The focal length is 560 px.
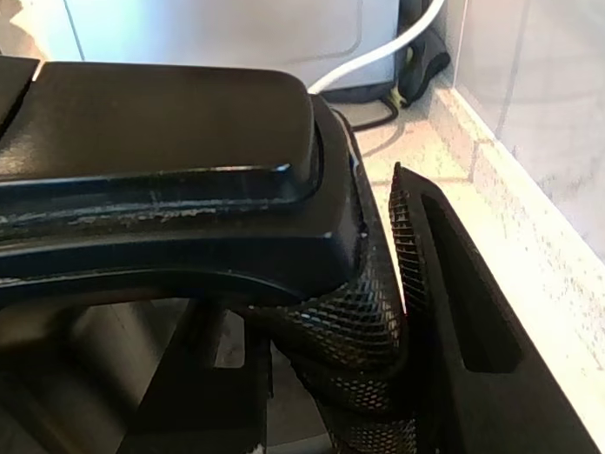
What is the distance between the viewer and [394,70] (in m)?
0.603

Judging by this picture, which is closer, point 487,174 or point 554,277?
point 554,277

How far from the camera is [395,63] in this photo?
1.951 feet

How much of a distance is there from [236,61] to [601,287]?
1.239 ft

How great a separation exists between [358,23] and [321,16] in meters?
0.041

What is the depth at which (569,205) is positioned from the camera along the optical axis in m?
0.406

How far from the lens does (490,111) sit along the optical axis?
495 mm

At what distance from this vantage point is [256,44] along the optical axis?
546 mm

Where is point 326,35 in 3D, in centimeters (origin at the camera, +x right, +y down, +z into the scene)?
(2.4, -19.3, 56.0)

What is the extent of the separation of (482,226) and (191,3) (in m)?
0.328

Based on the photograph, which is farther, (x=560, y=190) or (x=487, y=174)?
(x=487, y=174)

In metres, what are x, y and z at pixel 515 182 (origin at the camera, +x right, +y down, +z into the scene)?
(0.173, -0.037, 0.460)

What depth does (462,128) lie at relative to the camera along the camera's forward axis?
1.733ft

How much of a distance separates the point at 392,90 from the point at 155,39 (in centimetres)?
26.0

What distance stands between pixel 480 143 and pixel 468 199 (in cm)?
5.2

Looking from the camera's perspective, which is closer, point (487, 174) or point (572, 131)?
point (572, 131)

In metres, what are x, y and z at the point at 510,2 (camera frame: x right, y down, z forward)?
(0.161, -0.174, 0.430)

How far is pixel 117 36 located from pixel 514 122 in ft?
1.175

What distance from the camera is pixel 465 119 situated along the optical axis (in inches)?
20.87

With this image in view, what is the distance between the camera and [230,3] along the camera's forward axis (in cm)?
51.5

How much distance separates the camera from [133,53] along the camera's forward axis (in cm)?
51.9
